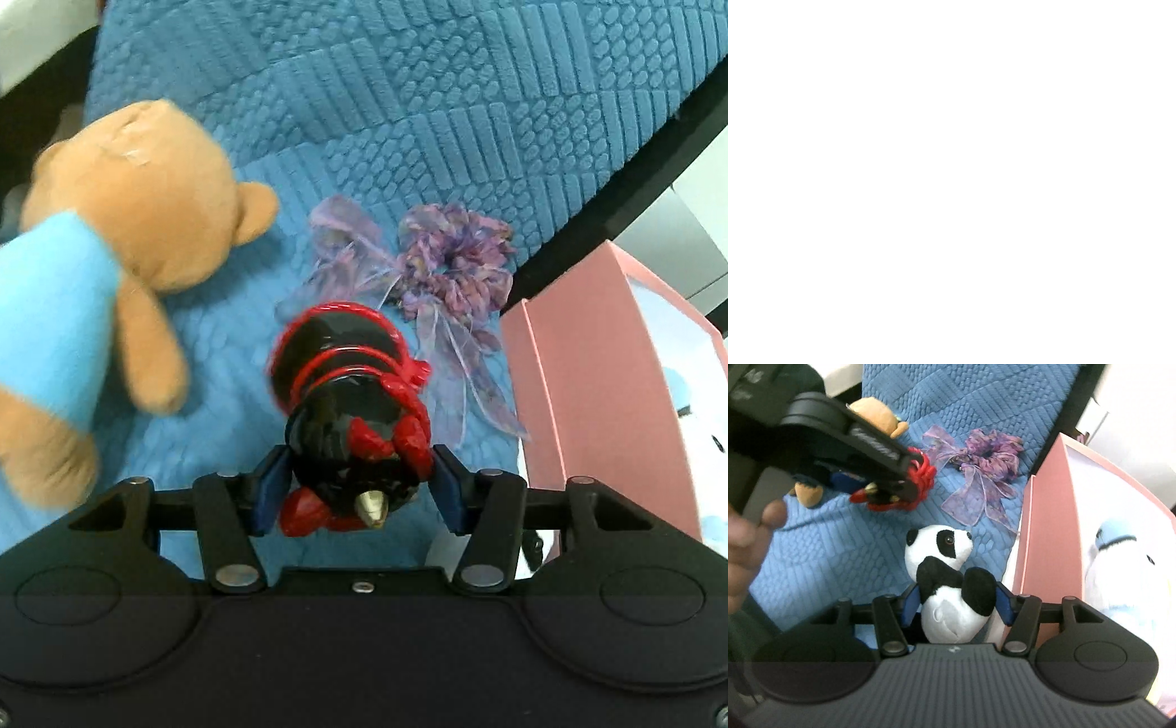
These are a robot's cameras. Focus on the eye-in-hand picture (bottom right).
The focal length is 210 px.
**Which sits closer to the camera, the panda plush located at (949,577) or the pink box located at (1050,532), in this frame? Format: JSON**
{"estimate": "panda plush"}

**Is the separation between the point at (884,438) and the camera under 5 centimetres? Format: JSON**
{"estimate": false}

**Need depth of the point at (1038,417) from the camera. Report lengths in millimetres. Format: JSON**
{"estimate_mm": 224}

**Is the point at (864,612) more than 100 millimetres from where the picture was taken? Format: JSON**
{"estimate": false}

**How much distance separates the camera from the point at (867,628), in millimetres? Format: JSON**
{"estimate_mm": 167}

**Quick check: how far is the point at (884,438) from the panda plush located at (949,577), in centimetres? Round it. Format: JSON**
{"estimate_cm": 9}

